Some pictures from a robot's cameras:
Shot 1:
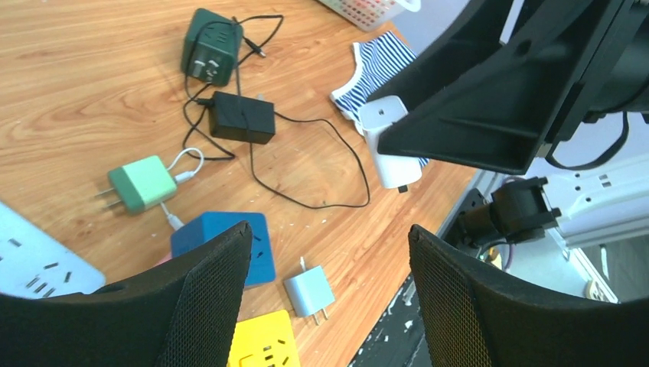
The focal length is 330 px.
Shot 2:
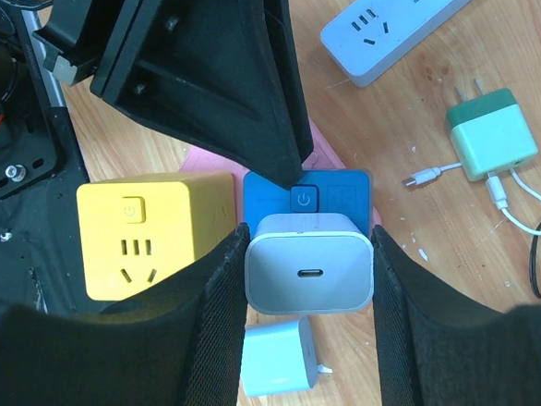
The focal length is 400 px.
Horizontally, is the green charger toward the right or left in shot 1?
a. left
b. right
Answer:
a
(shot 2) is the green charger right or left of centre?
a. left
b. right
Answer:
b
